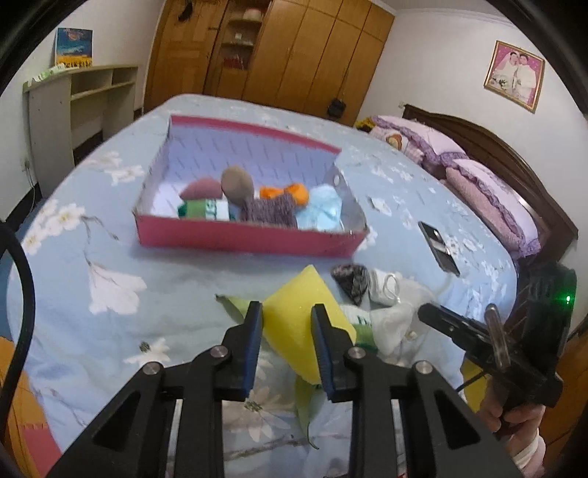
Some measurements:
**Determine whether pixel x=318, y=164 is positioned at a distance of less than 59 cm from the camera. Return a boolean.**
true

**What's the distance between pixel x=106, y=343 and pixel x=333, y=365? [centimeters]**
17.9

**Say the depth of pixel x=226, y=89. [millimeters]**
2266

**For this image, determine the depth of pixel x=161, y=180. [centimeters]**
28.3

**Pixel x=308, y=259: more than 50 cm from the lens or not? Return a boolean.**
false

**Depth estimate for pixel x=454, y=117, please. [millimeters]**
1312

